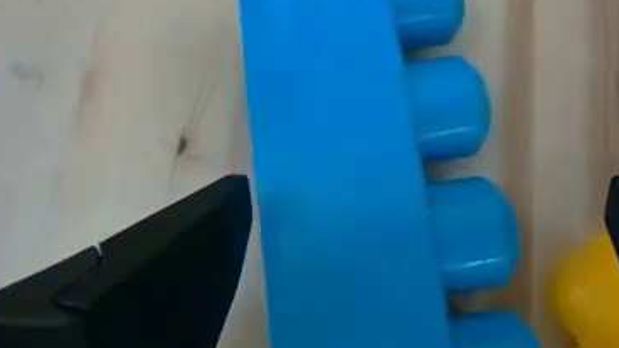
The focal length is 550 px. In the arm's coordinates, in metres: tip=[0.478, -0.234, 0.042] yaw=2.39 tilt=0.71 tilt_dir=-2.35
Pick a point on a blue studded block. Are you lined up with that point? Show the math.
Blue studded block: at (367, 172)
Spot straight below the gripper: (429, 216)
Gap right in the picture ≈ -0.013 m
Gap up in the picture ≈ 0.010 m
Picture right, in the arm's axes = (cos(yaw), sin(yaw)) = (cos(2.39), sin(2.39)) = (-0.731, 0.683)
Picture up, in the arm's axes = (-sin(yaw), cos(yaw)) = (-0.683, -0.731)
Move = gap right × picture right + gap up × picture up = -0.013 × (-0.731, 0.683) + 0.010 × (-0.683, -0.731) = (0.003, -0.016) m
Goal = tip + move = (0.478, -0.234) + (0.003, -0.016) = (0.481, -0.250) m
Length of the move = √(0.003² + (-0.016)²) = 0.016 m
Lined up (within 0.02 m)? 0.016 < 0.02, so yes
